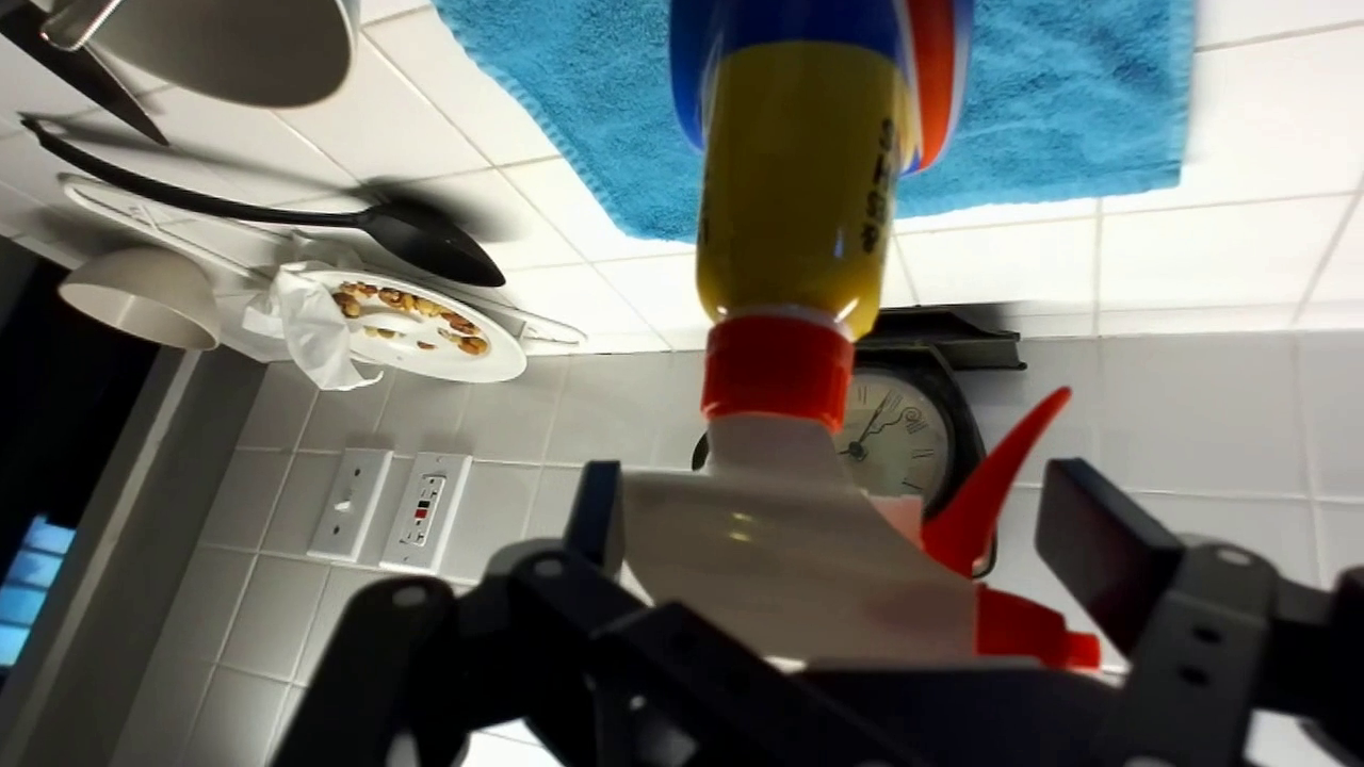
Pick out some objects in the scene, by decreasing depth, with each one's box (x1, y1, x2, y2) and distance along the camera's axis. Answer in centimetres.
white power outlet: [307, 448, 393, 562], 82.3 cm
white power outlet: [379, 453, 472, 573], 77.0 cm
white plate: [306, 270, 526, 382], 73.5 cm
white bowl: [59, 247, 221, 350], 69.7 cm
crumpled white napkin: [242, 233, 383, 391], 67.2 cm
black spoon: [21, 117, 505, 288], 55.9 cm
black clock: [834, 309, 1024, 521], 55.5 cm
metal pot: [38, 0, 359, 108], 36.8 cm
blue towel: [435, 0, 1194, 241], 35.8 cm

